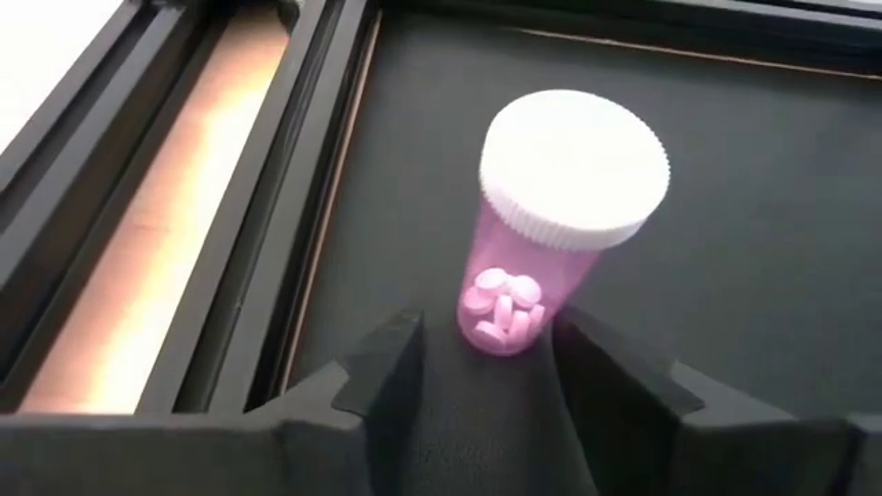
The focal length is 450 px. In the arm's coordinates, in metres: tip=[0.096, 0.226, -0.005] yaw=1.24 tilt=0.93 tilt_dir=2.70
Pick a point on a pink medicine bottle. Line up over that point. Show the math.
Pink medicine bottle: pixel (573, 174)
Where the gripper would land: (485, 329)
Offset right in the picture ≈ 0.001 m
Offset up in the picture ≈ 0.001 m
Picture right, in the arm's axes = (cos(yaw), sin(yaw)) = (cos(1.24), sin(1.24)) = (0.325, 0.946)
Picture up, in the arm's axes = (-sin(yaw), cos(yaw)) = (-0.946, 0.325)
Move = offset right × picture right + offset up × picture up = 0.001 × (0.325, 0.946) + 0.001 × (-0.946, 0.325) = (-0.001, 0.001) m
Target = tip + move = (0.096, 0.226) + (-0.001, 0.001) = (0.095, 0.227) m
Length of the move = √((-0.001)² + 0.001²) = 0.001 m
Lined up to begin with (within 0.02 m)? 0.001 < 0.02, so yes
